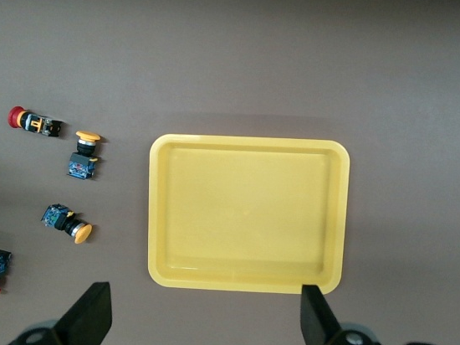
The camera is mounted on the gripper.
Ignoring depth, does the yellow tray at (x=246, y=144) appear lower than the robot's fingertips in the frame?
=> no
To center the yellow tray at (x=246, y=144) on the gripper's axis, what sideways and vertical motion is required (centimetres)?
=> 3.9 centimeters to the right, 6.6 centimeters up
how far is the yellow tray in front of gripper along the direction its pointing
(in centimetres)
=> 38.5 centimeters
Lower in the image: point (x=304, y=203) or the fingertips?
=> the fingertips
